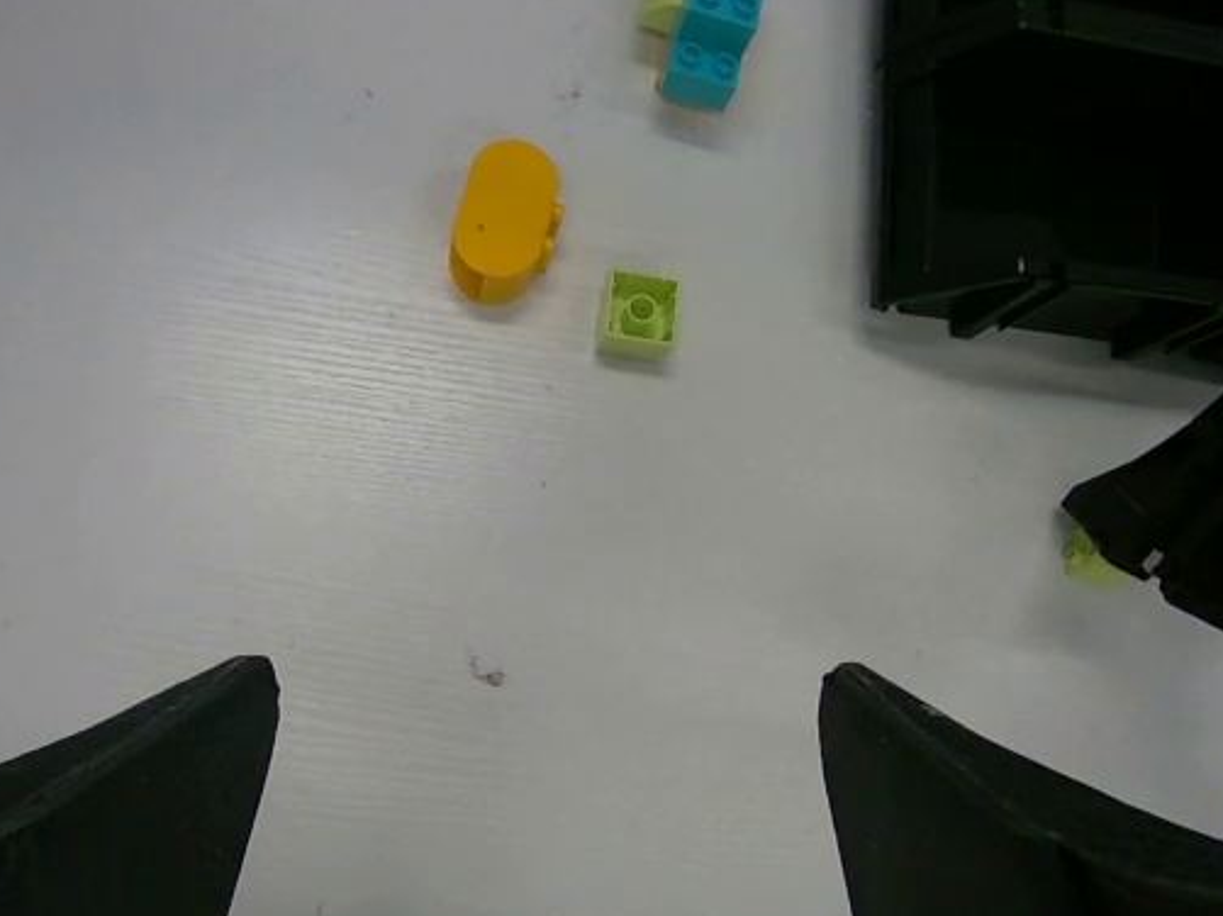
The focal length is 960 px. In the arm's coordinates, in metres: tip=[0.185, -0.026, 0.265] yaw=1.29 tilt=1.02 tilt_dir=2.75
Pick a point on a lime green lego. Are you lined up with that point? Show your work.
Lime green lego: pixel (637, 300)
Going straight down, the gripper lands at: (451, 689)
Offset right in the image ≈ 0.074 m
Offset up in the image ≈ 0.168 m
Image right, in the arm's axes = (cos(yaw), sin(yaw)) = (cos(1.29), sin(1.29)) = (0.277, 0.961)
Image up, in the arm's axes = (-sin(yaw), cos(yaw)) = (-0.961, 0.277)
Move = offset right × image right + offset up × image up = 0.074 × (0.277, 0.961) + 0.168 × (-0.961, 0.277) = (-0.141, 0.118) m
Target = tip + move = (0.185, -0.026) + (-0.141, 0.118) = (0.044, 0.092) m
Length of the move = √((-0.141)² + 0.118²) = 0.184 m
Lined up (within 0.02 m)? 0.184 ≥ 0.02, so no
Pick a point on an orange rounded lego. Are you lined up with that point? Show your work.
Orange rounded lego: pixel (512, 213)
Going straight down, the gripper lands at: (451, 689)
Offset right in the image ≈ 0.018 m
Offset up in the image ≈ 0.197 m
Image right, in the arm's axes = (cos(yaw), sin(yaw)) = (cos(1.29), sin(1.29)) = (0.277, 0.961)
Image up, in the arm's axes = (-sin(yaw), cos(yaw)) = (-0.961, 0.277)
Move = offset right × image right + offset up × image up = 0.018 × (0.277, 0.961) + 0.197 × (-0.961, 0.277) = (-0.184, 0.072) m
Target = tip + move = (0.185, -0.026) + (-0.184, 0.072) = (0.001, 0.046) m
Length of the move = √((-0.184)² + 0.072²) = 0.198 m
Lined up (within 0.02 m)? 0.198 ≥ 0.02, so no
